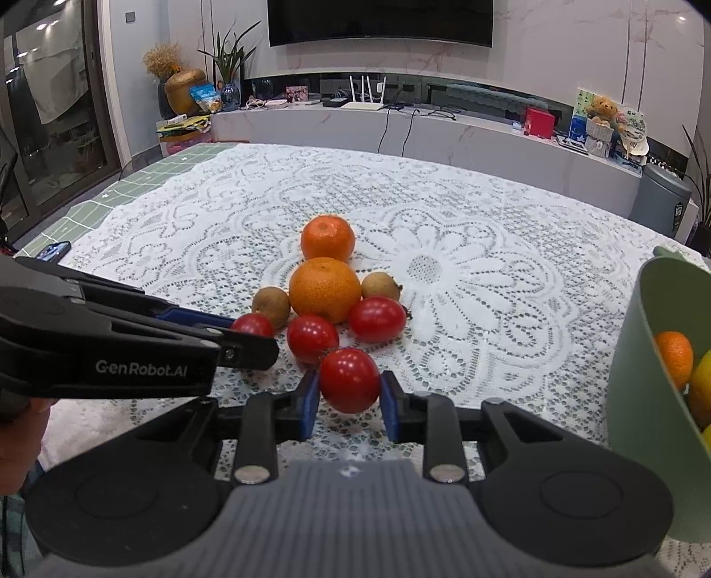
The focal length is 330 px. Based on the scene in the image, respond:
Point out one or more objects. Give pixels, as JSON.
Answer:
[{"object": "green bowl", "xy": [640, 378]}]

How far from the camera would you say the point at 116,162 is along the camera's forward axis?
2.090 meters

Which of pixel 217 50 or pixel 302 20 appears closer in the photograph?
pixel 302 20

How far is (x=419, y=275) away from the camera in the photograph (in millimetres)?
265

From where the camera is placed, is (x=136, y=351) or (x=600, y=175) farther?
(x=600, y=175)

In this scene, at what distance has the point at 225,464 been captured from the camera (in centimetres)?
14.3

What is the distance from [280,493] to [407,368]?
157 mm

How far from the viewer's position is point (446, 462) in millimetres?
61

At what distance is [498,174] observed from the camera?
4.399 ft

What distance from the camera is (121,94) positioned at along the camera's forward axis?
1755mm

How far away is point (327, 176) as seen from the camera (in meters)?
0.442

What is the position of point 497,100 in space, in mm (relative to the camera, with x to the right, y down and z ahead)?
(757, -1021, 1364)

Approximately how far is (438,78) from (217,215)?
1.601 meters

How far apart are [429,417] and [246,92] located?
94.74 inches

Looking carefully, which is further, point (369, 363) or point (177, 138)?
point (177, 138)

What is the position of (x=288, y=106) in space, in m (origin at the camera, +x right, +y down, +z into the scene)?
(-0.346, -1.082, 1.626)

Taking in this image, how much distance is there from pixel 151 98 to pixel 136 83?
20.8 cm

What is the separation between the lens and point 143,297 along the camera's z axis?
156mm
